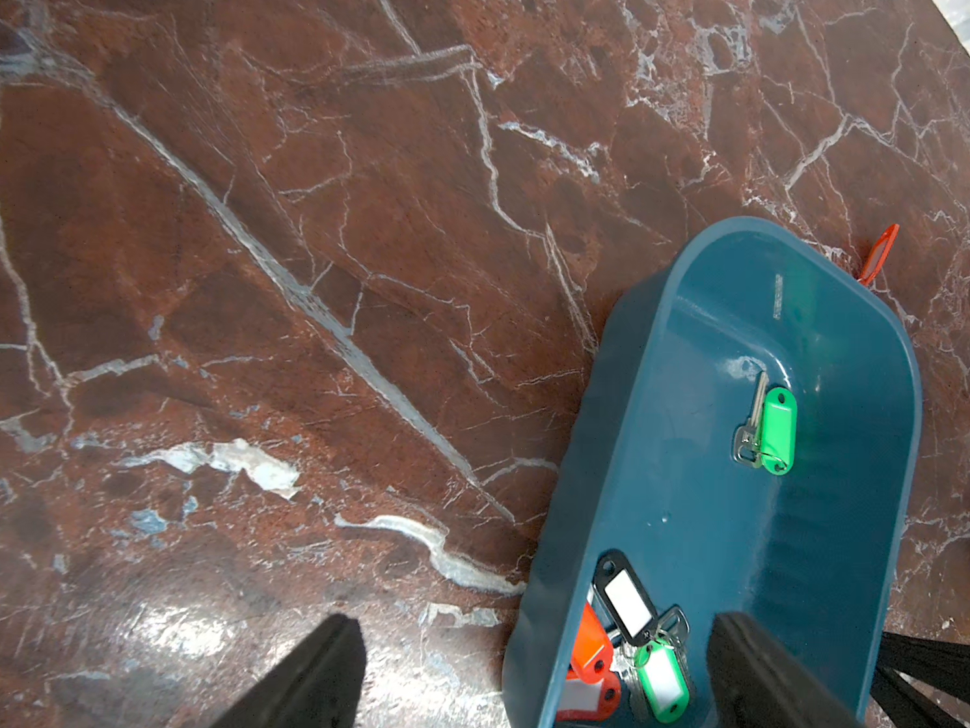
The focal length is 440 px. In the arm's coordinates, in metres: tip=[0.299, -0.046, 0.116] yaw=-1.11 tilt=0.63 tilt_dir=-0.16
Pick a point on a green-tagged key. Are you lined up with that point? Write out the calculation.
Green-tagged key: pixel (772, 429)
Spot straight below the gripper: (441, 519)
Gap right in the picture ≈ 0.192 m
Gap up in the picture ≈ 0.032 m
Picture right, in the arm's axes = (cos(yaw), sin(yaw)) = (cos(-1.11), sin(-1.11)) = (0.445, -0.896)
Picture up, in the arm's axes = (-sin(yaw), cos(yaw)) = (0.896, 0.445)
Move = gap right × picture right + gap up × picture up = 0.192 × (0.445, -0.896) + 0.032 × (0.896, 0.445) = (0.114, -0.158) m
Goal = tip + move = (0.299, -0.046) + (0.114, -0.158) = (0.413, -0.204) m
Length of the move = √(0.114² + (-0.158)²) = 0.195 m
Lined up (within 0.02 m)? 0.195 ≥ 0.02, so no
